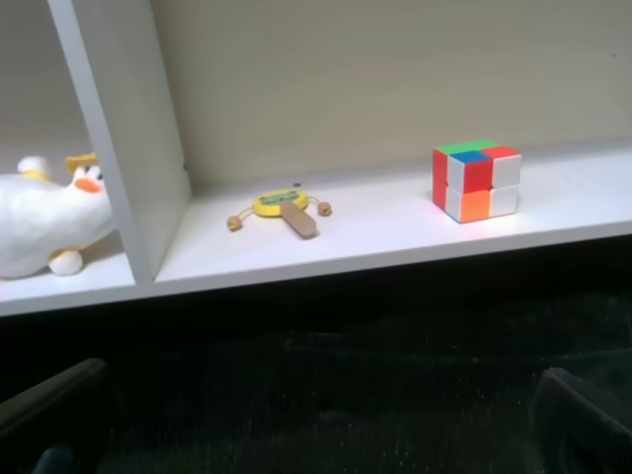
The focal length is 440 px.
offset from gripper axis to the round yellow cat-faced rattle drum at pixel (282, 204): 1.7 inches to the left and 3.6 inches down
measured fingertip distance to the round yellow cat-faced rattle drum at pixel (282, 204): 12.3 inches
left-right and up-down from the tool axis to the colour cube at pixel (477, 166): 4.3 inches to the right and 1.4 inches down
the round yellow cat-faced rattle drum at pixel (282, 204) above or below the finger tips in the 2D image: above
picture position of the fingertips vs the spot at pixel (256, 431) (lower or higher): higher
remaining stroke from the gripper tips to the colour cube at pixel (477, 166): 9.6 inches
